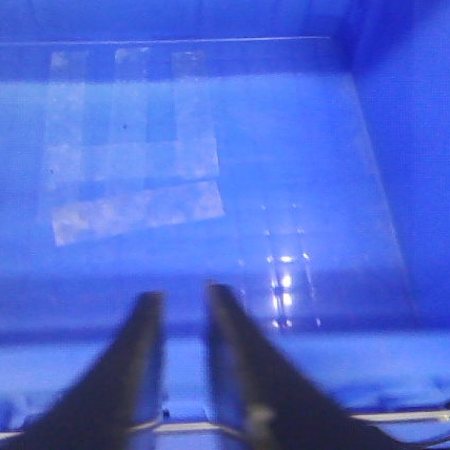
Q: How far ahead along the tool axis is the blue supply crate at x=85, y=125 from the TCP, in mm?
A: 314 mm
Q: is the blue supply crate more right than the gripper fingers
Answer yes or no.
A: no
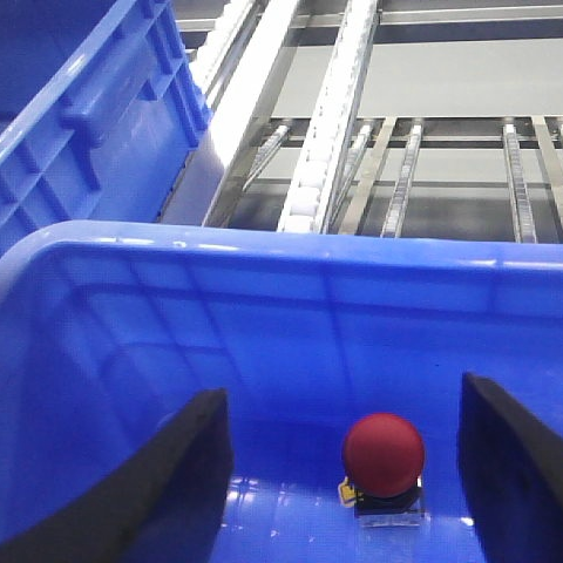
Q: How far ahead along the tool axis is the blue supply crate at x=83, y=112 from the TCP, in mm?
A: 285 mm
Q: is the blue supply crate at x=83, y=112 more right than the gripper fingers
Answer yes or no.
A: no
